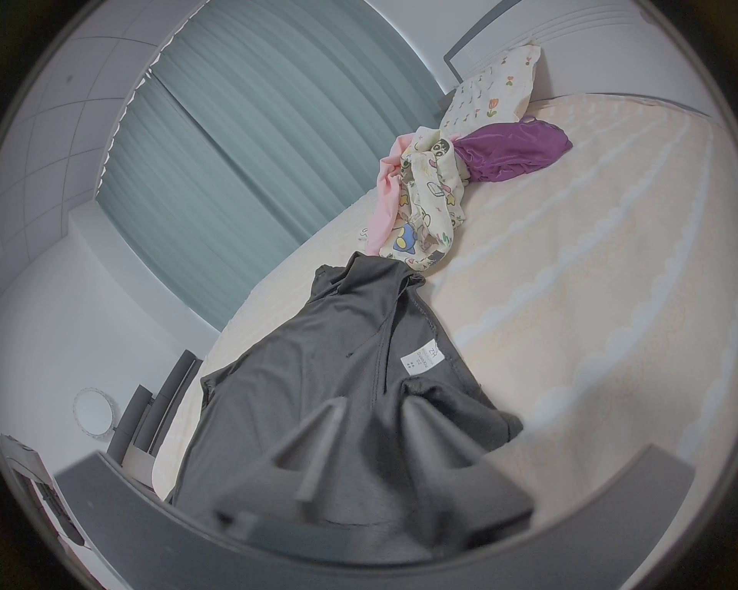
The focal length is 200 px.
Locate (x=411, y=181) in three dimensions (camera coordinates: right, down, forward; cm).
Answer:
(6.9, -18.4, 29.4)

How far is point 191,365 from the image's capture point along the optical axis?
1.69 m

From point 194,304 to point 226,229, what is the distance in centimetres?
116.8

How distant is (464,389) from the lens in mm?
117

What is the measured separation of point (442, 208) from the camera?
213 mm

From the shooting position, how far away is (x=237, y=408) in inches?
11.11

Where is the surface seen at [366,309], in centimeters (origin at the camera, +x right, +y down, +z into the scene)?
(-0.3, 1.7, 23.6)

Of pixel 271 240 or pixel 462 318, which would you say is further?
pixel 271 240

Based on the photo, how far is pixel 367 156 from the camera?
1.28 metres

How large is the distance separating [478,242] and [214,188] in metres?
1.98

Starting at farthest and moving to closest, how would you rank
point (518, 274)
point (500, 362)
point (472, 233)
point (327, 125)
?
point (327, 125) → point (472, 233) → point (518, 274) → point (500, 362)

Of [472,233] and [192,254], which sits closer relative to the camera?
[472,233]

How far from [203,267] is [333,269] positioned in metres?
2.12

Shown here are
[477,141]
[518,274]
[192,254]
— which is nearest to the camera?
[518,274]

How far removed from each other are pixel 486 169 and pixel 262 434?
513 millimetres

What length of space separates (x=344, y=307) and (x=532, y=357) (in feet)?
0.74

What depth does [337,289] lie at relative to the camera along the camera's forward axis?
1.042 feet

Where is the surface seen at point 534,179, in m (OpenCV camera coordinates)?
(0.244, -0.170, 0.213)

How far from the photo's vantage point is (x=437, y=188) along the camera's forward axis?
0.733 feet

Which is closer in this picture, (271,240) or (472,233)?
(472,233)

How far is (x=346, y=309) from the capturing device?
27.4 cm

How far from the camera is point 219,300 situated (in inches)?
76.28

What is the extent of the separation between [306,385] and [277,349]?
0.509ft
